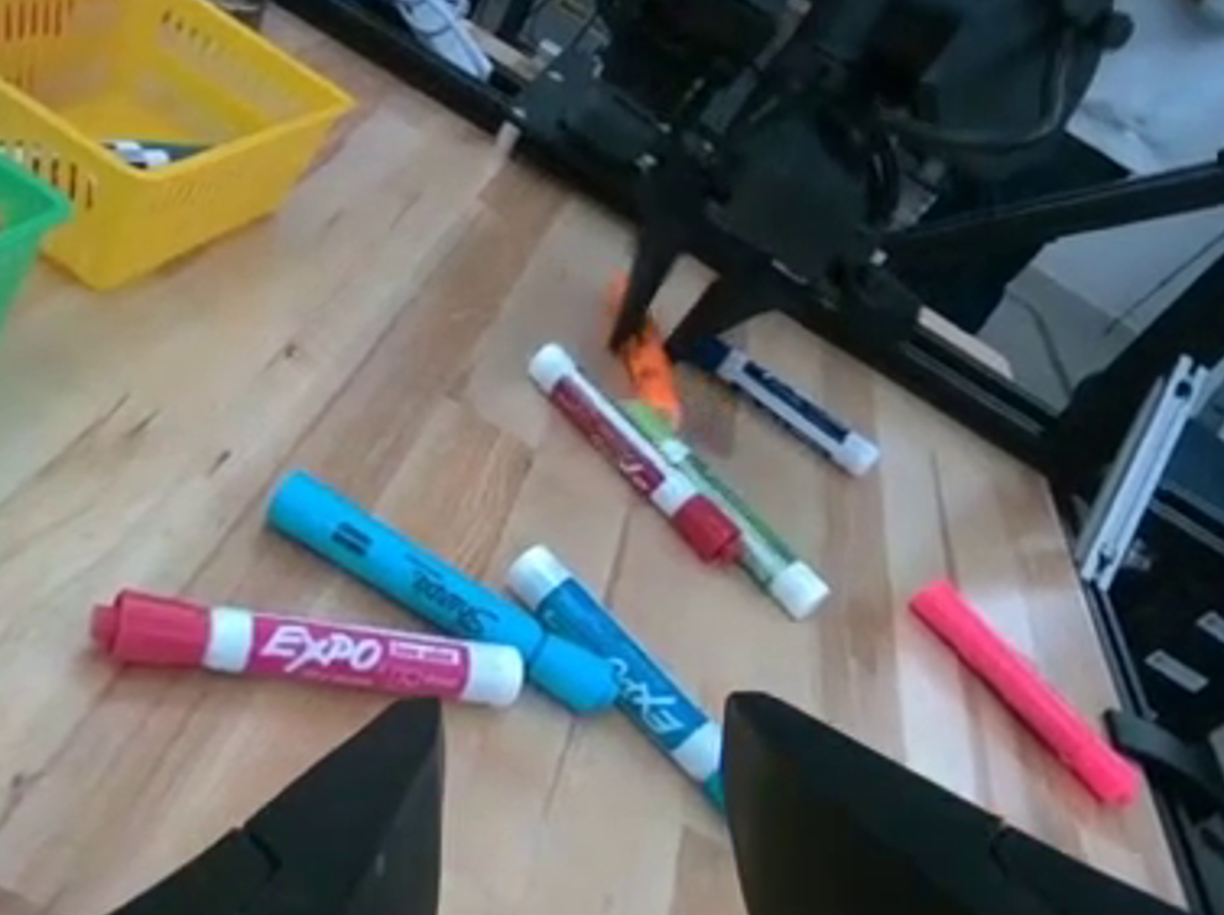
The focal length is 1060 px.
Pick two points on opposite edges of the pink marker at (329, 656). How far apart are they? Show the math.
Real span: about 12.1 cm
Endpoints: (91, 622), (522, 684)
Span in the image = sqrt((522 - 91)^2 + (684 - 622)^2) = 435 px
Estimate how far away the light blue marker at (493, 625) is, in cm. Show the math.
Real span: about 12.2 cm
Endpoints: (278, 493), (613, 698)
Span in the image = sqrt((613 - 278)^2 + (698 - 493)^2) = 393 px
Depth = focal length * real span / span in the image = 1060 * 12.2 / 393 = 32.9 cm
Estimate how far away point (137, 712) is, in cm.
26.4
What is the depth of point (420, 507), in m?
0.371
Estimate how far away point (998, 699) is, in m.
0.465
